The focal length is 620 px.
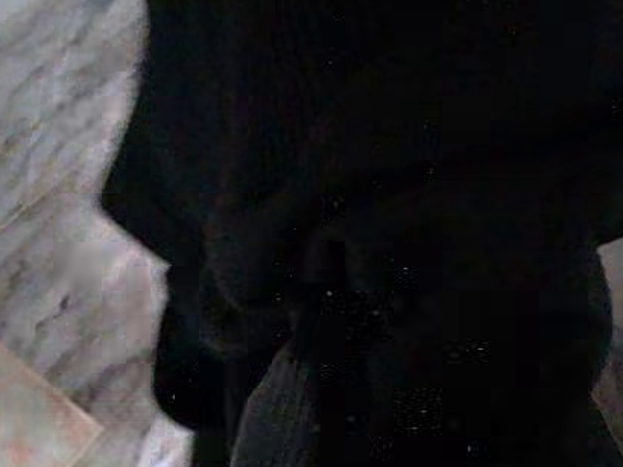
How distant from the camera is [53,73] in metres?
0.919

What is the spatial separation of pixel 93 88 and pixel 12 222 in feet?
0.766

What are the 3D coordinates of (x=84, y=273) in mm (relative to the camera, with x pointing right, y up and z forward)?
(-277, -49, 770)

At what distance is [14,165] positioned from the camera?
840 mm

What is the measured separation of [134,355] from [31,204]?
252 millimetres

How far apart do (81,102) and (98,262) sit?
258mm

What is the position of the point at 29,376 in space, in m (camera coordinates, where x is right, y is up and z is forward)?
(-0.314, -0.160, 0.701)

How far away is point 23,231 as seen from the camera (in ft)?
2.602

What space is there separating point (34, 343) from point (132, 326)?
11.0cm

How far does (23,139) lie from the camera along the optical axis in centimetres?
86.2

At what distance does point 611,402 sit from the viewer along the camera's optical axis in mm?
736

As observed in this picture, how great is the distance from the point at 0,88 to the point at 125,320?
1.329 feet

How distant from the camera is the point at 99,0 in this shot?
99.7cm

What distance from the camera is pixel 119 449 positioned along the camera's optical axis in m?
0.667

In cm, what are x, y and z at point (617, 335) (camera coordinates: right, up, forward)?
(39.7, -13.2, 77.4)

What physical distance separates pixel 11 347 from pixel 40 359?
1.45 inches

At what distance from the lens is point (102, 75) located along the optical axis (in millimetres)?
924

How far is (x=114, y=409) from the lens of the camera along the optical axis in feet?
2.261
